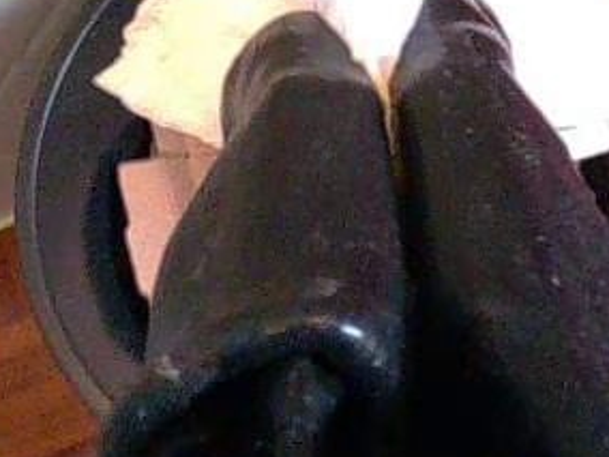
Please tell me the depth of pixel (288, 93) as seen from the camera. 6.7 cm
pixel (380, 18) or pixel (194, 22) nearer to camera pixel (380, 18)
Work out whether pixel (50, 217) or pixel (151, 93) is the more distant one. pixel (50, 217)
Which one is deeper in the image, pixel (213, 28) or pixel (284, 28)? pixel (213, 28)
